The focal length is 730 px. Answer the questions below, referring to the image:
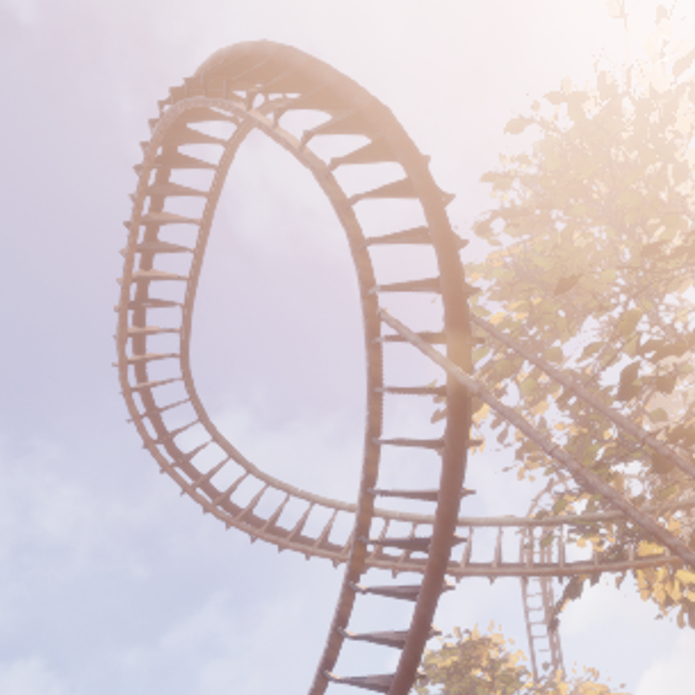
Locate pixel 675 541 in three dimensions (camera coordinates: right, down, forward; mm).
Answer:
(3686, 2179, 7750)

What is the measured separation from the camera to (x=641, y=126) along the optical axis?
820 inches

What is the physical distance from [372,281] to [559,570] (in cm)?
998

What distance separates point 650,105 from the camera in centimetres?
2062

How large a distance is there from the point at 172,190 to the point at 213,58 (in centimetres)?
449

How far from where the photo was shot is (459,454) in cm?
1180

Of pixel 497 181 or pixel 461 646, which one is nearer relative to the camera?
pixel 497 181

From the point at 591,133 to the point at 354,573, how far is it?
1421cm

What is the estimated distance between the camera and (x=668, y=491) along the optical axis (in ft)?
57.7

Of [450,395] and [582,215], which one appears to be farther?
[582,215]

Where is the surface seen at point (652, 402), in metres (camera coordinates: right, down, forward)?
(29.08, 5.50, 68.23)

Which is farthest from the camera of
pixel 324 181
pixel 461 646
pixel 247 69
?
pixel 461 646

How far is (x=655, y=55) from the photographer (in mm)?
24333

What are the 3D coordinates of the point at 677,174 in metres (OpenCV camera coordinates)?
(9.35, -4.66, 21.46)

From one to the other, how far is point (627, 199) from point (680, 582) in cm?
1053

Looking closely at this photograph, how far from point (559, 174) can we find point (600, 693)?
75.8 ft

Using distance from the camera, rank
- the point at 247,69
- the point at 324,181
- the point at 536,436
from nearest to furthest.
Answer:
the point at 536,436, the point at 324,181, the point at 247,69

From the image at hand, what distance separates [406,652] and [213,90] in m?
12.5

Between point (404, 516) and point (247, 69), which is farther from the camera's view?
point (404, 516)

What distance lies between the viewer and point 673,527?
18.1 m

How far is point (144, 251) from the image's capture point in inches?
831

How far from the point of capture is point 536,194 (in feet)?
71.9

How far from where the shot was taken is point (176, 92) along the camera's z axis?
16.7 metres
